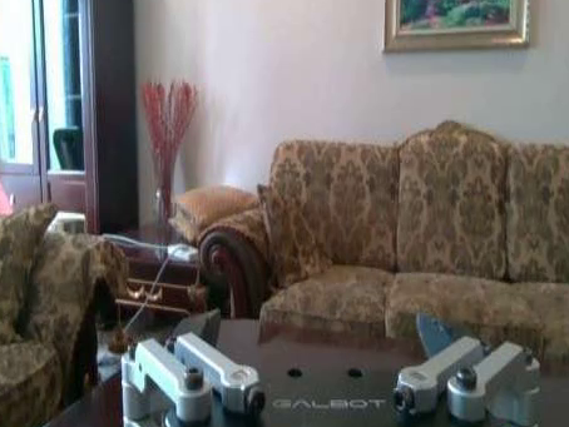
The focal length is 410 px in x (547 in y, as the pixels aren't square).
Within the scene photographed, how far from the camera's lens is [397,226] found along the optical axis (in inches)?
86.35

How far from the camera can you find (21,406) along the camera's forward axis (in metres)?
1.21

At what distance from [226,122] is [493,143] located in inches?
66.20

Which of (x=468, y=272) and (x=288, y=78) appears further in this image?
(x=288, y=78)

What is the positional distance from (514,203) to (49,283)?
81.83 inches

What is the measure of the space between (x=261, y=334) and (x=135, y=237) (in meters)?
1.46

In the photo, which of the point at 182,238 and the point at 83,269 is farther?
the point at 182,238

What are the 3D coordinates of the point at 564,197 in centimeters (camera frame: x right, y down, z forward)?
(135.8, -5.9, 192.6)

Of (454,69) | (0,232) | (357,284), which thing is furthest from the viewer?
(454,69)

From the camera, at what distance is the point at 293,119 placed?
105.20 inches

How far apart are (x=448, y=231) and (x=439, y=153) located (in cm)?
31.4

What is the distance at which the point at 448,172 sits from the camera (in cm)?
211.9

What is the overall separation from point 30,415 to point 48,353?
141 mm

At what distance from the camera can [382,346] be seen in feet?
4.06

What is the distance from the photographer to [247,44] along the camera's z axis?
272.4 centimetres

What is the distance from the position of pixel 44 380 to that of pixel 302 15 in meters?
2.06

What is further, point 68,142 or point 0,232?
point 68,142

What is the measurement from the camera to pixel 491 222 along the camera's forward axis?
2042 mm

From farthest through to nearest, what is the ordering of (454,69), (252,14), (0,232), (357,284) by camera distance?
(252,14) > (454,69) > (357,284) > (0,232)

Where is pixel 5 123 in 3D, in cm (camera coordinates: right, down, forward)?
(-199.0, -48.6, 292.2)

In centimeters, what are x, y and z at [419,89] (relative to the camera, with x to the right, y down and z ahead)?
(81.4, -56.3, 241.4)

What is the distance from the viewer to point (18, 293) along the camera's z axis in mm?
1415

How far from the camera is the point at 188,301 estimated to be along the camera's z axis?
2.05 meters
